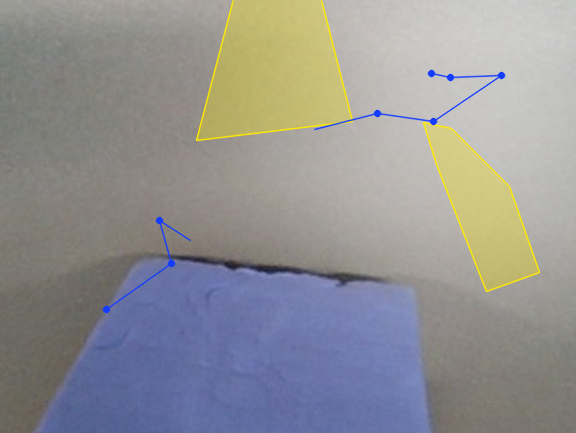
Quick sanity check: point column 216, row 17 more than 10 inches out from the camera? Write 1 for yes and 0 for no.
0
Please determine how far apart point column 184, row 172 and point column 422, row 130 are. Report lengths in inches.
2.0
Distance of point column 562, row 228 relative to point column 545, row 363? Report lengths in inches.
1.3
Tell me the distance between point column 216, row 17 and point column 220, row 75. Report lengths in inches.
0.5
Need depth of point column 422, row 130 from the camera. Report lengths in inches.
6.3
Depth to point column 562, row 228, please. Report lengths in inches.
6.5
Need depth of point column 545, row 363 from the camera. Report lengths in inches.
6.9
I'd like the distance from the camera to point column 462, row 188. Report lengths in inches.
6.4
